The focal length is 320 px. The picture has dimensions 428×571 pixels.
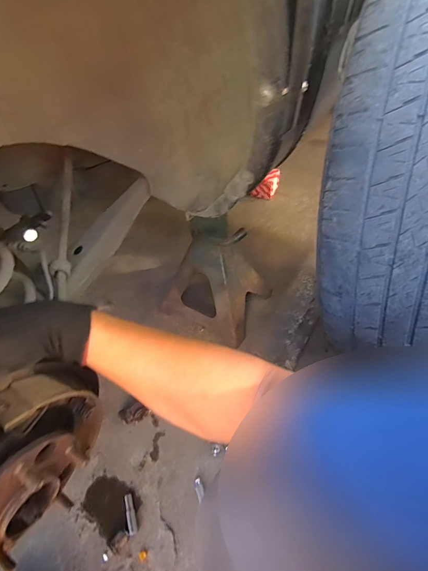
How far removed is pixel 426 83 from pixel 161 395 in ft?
1.191

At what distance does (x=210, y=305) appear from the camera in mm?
819

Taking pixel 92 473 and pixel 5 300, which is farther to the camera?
pixel 92 473

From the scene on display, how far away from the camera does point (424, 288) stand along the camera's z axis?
309 millimetres

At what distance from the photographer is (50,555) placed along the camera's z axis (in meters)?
0.597

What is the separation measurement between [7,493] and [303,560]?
58.1cm

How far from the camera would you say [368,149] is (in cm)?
30.1

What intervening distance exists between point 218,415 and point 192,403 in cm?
2.7

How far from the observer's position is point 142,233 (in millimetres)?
1108

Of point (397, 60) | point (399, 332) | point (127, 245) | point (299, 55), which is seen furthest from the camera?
point (127, 245)

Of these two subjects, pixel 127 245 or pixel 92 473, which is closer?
pixel 92 473

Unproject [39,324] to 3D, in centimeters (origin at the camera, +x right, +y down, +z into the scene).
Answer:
(-15.2, 3.4, 27.9)

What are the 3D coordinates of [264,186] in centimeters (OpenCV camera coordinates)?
(19.6, -38.1, 122.2)

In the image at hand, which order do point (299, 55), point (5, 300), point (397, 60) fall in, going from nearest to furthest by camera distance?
point (299, 55)
point (397, 60)
point (5, 300)

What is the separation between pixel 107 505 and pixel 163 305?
0.471 m

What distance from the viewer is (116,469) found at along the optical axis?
0.669m

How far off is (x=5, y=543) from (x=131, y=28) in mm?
816

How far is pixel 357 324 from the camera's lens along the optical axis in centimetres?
38.8

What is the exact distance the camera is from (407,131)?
0.278 meters

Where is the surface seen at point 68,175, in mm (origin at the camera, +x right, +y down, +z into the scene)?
(-244, -185, 531)

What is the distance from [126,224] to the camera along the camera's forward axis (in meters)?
0.593

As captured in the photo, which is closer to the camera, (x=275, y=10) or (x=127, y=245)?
(x=275, y=10)

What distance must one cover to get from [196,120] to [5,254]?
0.323m
